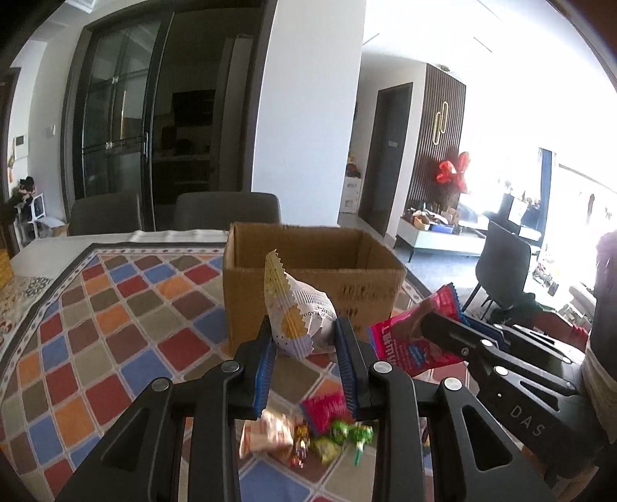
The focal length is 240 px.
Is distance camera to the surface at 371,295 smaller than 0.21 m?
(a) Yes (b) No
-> b
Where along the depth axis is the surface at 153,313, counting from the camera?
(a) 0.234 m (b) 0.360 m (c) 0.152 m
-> b
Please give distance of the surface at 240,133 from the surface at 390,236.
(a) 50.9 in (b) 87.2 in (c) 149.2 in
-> b
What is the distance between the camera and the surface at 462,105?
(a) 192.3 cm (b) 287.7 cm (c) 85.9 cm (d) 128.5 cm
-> a
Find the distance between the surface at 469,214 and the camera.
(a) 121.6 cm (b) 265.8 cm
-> b
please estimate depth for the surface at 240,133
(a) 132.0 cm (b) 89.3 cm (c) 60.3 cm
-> a
